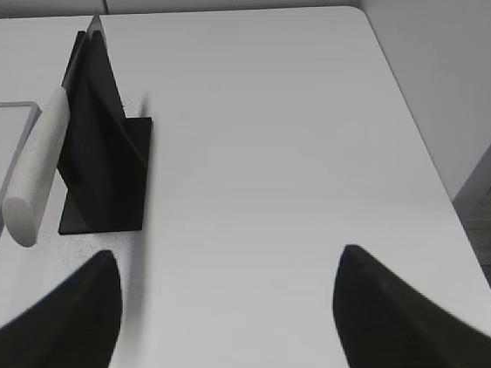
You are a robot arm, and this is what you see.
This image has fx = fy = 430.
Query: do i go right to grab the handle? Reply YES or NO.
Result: NO
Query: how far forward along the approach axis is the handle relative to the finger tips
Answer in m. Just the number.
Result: 0.145
